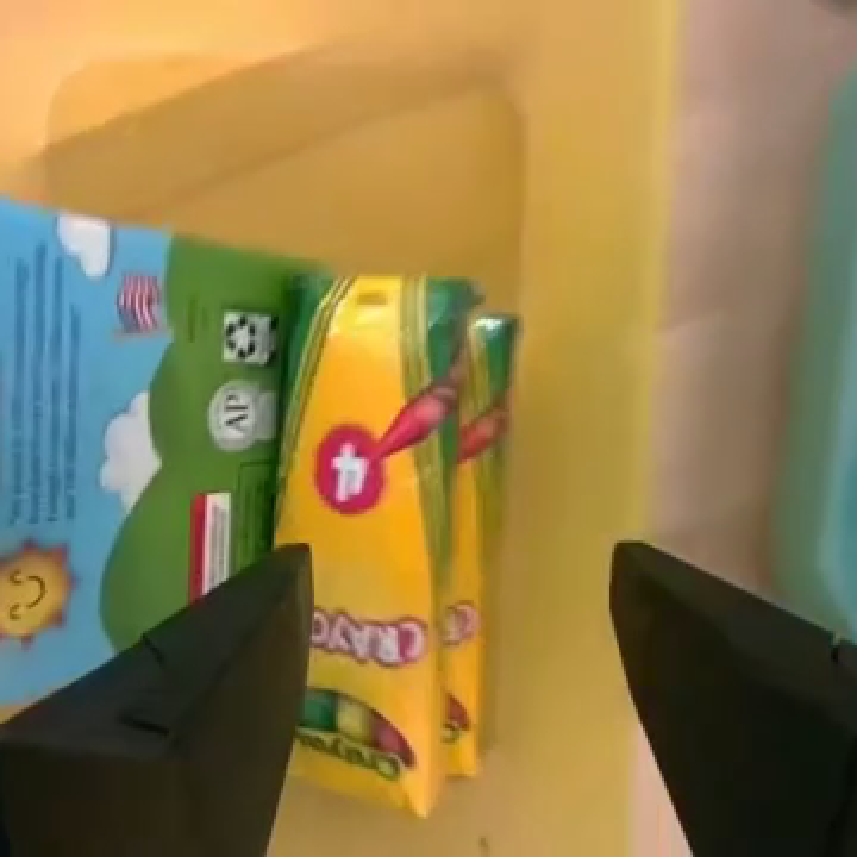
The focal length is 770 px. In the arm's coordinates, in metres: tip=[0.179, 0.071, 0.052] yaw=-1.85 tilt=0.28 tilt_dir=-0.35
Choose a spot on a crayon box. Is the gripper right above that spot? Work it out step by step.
Crayon box: pixel (389, 536)
Spot straight below the gripper: (454, 539)
Gap right in the image ≈ -0.012 m
Gap up in the image ≈ 0.001 m
Image right, in the arm's axes = (cos(yaw), sin(yaw)) = (cos(-1.85), sin(-1.85)) = (-0.276, -0.961)
Image up, in the arm's axes = (-sin(yaw), cos(yaw)) = (0.961, -0.276)
Move = gap right · image right + gap up · image up = -0.012 · (-0.276, -0.961) + 0.001 · (0.961, -0.276) = (0.004, 0.011) m
New position = tip + move = (0.179, 0.071) + (0.004, 0.011) = (0.183, 0.082) m
Distance to move = √(0.004² + 0.011²) = 0.012 m
Lined up (within 0.02 m)? 0.012 < 0.02, so yes
